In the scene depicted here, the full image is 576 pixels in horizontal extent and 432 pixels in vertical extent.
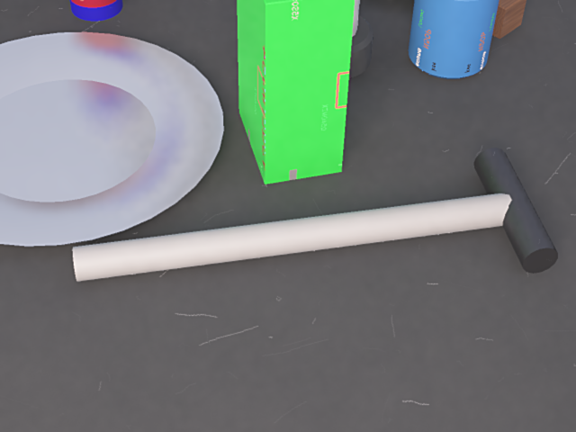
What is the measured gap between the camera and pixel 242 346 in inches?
26.71

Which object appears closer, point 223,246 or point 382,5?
point 223,246

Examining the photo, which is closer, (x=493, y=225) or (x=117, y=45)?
(x=493, y=225)

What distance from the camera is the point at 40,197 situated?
771 mm

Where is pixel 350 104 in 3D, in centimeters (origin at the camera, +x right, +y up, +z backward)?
(5.4, 9.6, -86.5)

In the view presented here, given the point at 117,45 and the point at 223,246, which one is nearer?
the point at 223,246

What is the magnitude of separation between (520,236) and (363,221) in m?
0.12

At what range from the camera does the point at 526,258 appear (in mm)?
717

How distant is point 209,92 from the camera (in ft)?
2.79

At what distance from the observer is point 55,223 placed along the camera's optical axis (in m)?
0.74

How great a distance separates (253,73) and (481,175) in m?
0.20

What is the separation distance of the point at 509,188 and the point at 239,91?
0.24 m

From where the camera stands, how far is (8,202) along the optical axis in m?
0.76

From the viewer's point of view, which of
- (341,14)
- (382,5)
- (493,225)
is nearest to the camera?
(341,14)

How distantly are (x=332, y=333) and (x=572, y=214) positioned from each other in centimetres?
22.5

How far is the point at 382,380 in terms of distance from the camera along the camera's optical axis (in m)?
0.66

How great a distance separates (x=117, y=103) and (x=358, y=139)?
0.684 ft

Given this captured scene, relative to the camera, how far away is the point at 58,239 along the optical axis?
28.55 inches

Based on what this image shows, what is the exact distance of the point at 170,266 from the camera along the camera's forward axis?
28.10 inches

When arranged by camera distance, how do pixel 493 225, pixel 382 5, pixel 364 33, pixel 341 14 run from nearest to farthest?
pixel 341 14, pixel 493 225, pixel 364 33, pixel 382 5

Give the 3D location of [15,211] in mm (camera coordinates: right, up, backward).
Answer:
(-205, 3, -751)

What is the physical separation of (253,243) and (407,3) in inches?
14.77

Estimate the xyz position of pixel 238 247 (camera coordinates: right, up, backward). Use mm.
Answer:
(-35, -22, -716)
